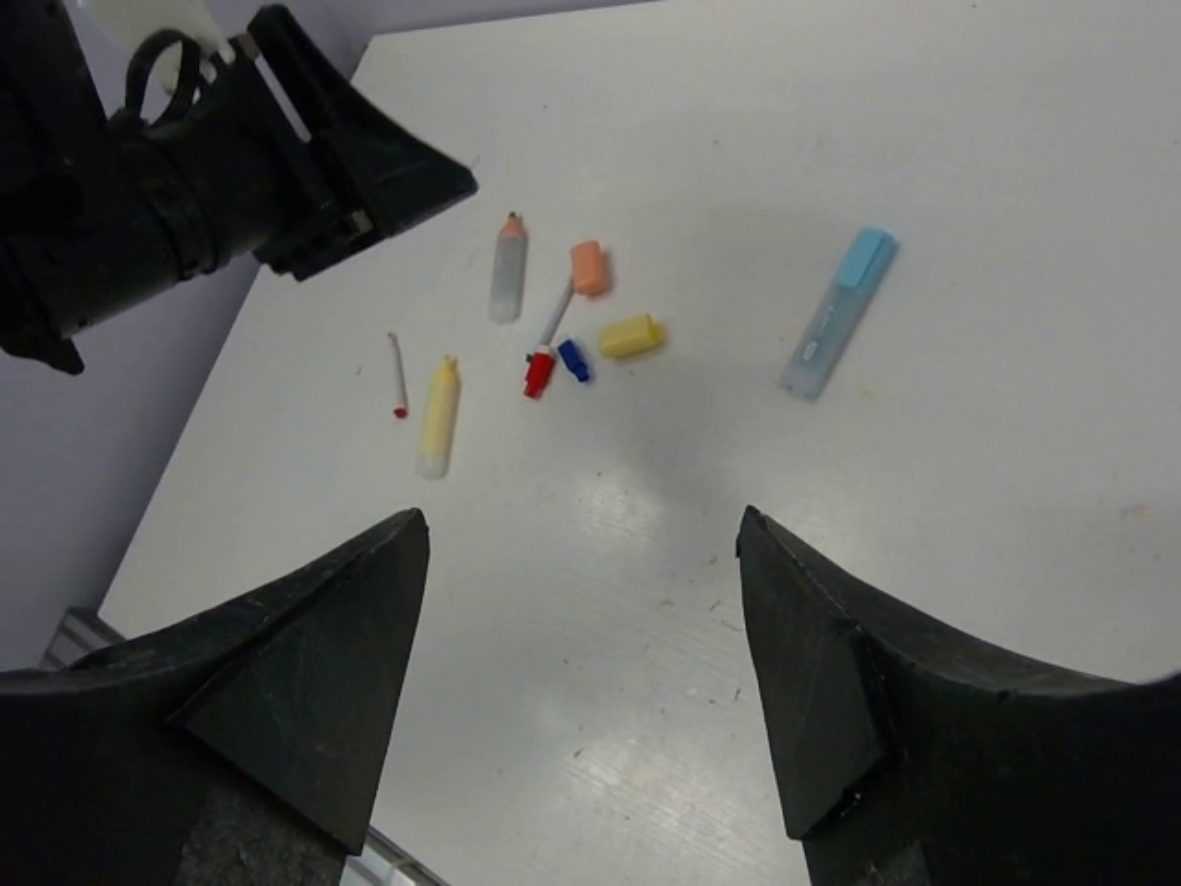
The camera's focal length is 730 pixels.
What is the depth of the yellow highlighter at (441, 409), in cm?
60.6
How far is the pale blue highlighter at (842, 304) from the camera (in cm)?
45.6
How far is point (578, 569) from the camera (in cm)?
48.9
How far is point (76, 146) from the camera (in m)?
0.233
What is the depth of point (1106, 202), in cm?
40.8
